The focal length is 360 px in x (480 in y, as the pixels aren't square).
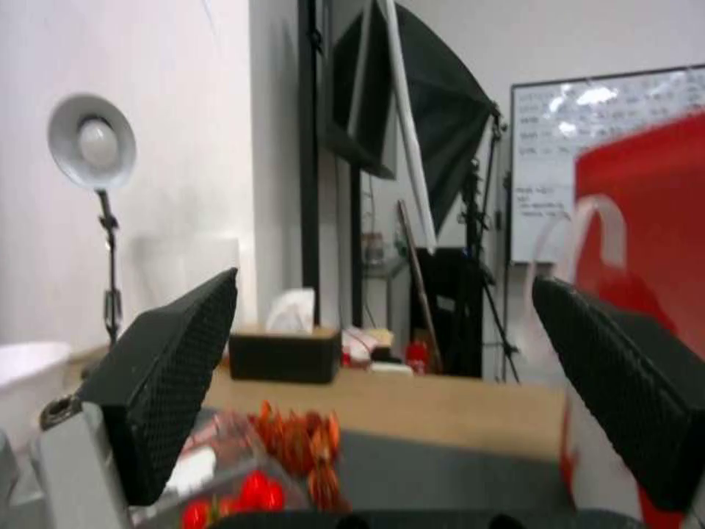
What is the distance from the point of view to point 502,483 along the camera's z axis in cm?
45.4

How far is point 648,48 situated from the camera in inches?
88.49

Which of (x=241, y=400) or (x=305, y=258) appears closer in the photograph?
(x=241, y=400)

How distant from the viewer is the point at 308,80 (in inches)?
36.62

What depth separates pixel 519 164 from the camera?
241.5 centimetres

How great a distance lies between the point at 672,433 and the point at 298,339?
700mm

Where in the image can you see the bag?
(647, 221)

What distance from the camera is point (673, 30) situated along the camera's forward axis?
2.210 m

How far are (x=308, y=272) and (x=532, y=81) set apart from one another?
7.243 feet

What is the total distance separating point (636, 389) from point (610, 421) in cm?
1.2

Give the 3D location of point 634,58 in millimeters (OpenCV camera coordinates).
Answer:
(1799, -1007, 2270)

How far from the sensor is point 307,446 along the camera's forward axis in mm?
494

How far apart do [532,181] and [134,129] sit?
231.2 cm

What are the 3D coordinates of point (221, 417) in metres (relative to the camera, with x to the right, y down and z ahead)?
(-0.200, 0.169, 0.532)

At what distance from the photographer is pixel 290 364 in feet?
2.460

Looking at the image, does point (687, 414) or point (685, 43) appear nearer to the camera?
point (687, 414)

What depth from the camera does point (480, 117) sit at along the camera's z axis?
136.5cm

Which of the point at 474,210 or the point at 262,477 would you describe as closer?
the point at 262,477
